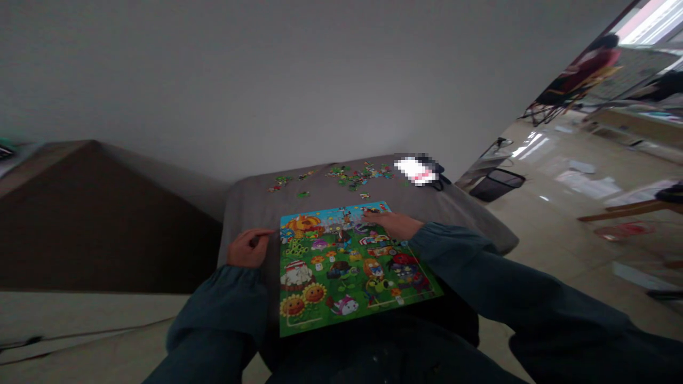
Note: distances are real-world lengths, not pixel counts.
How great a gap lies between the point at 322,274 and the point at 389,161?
1.713 ft

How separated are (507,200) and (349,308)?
4.979 ft

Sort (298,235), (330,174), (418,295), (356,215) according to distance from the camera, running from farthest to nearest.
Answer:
(330,174) → (356,215) → (298,235) → (418,295)

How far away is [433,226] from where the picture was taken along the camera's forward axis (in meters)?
0.321

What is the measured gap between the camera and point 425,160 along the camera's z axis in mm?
588

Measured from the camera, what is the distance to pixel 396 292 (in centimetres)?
32.5

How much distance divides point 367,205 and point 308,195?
0.608 feet

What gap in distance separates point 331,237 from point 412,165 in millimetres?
433

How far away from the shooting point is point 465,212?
0.485 metres

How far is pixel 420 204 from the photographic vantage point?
505 mm

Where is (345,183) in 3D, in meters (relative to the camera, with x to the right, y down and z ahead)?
(-0.003, -0.041, 0.564)

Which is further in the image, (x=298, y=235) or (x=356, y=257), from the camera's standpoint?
(x=298, y=235)

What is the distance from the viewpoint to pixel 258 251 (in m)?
0.343

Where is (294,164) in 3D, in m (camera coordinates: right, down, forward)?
(-0.209, -0.151, 0.690)

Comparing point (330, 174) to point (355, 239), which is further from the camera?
point (330, 174)

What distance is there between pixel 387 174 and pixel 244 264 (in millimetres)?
512

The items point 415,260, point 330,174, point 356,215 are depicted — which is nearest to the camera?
point 415,260

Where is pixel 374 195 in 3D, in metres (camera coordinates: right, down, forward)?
(0.086, 0.009, 0.529)

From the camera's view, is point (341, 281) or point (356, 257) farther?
point (356, 257)

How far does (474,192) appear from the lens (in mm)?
1449

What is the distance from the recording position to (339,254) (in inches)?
15.17

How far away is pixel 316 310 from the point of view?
0.303m

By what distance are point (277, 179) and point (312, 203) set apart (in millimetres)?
178
